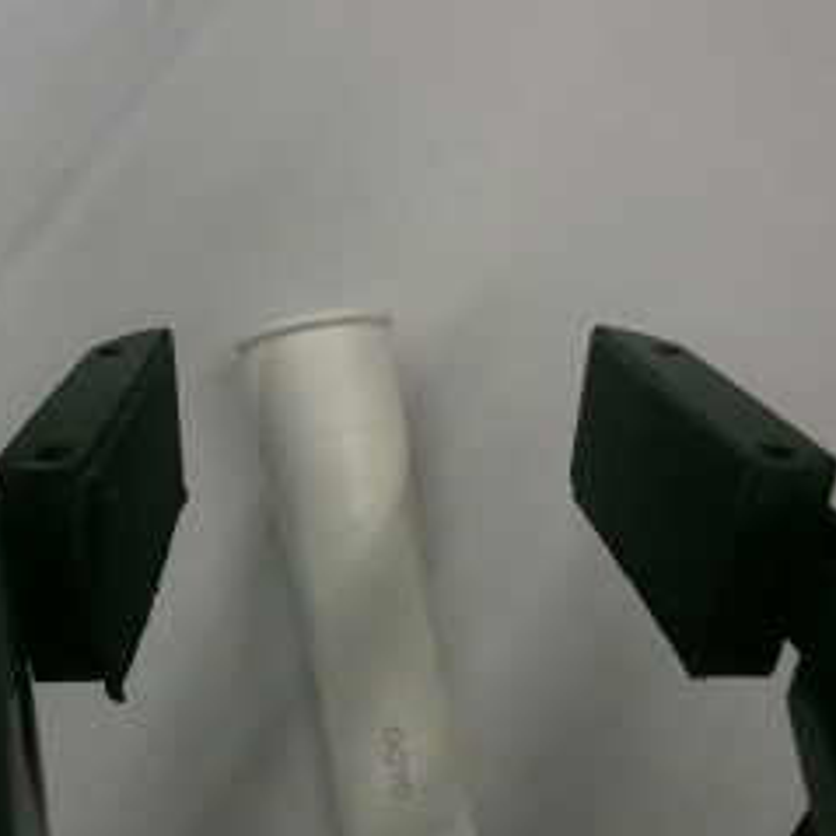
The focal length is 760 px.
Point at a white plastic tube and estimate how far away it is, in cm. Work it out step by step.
Position in the image: (320, 376)
Endpoints: (300, 591), (424, 571)
Size in the image = √((424 - 300)² + (591 - 571)²) = 126 px
Actual size ≈ 1.9 cm
Depth = focal length · actual size / size in the image = 760 · 1.9 / 126 = 11.5 cm
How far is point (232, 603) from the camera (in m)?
0.13
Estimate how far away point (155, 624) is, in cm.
13.1
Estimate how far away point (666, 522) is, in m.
0.09
